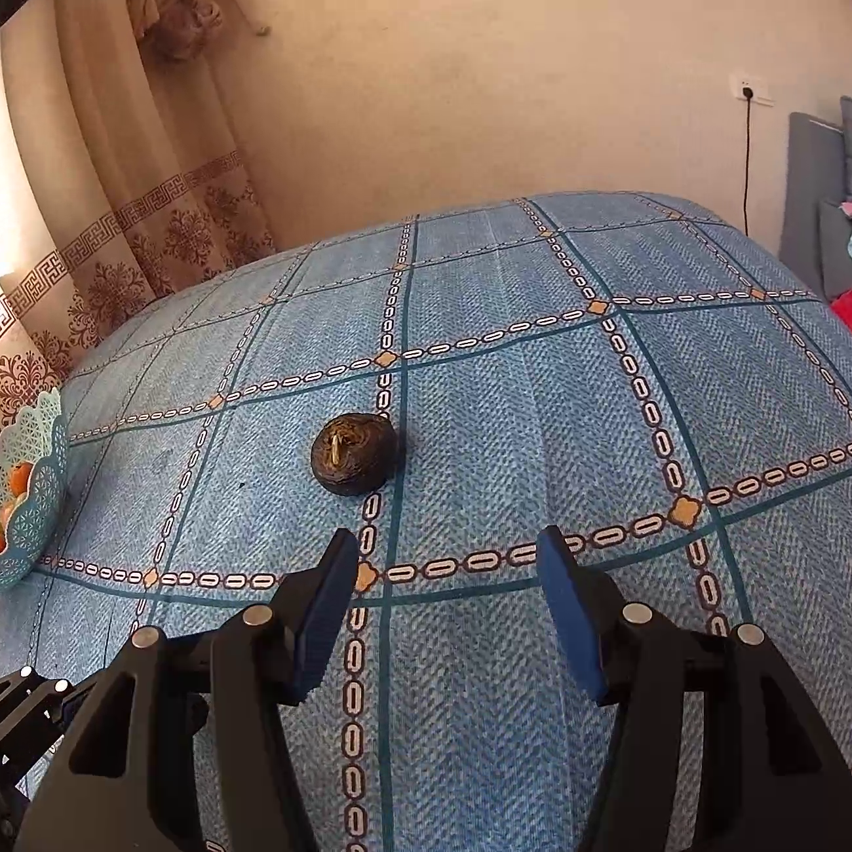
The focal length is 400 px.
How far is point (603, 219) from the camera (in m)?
0.31
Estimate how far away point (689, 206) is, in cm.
31.3
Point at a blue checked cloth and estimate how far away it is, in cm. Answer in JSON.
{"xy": [601, 365], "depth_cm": 19.1}
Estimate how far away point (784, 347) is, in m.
0.17
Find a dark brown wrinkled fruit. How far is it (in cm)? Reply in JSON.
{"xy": [354, 447], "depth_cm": 16.7}
